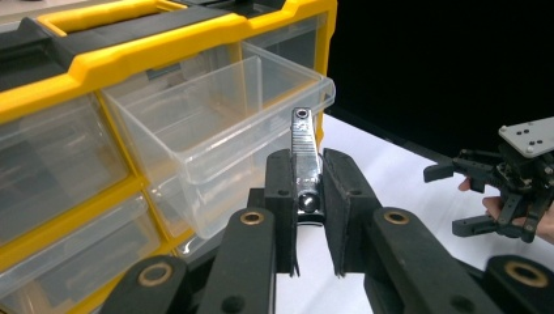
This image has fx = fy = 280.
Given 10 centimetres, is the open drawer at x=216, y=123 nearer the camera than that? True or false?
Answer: False
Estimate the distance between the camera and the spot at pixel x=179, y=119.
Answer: Around 20.8 centimetres
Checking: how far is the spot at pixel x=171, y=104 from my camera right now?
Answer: Around 19.9 centimetres
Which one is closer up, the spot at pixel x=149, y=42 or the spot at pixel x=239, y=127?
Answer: The spot at pixel x=239, y=127
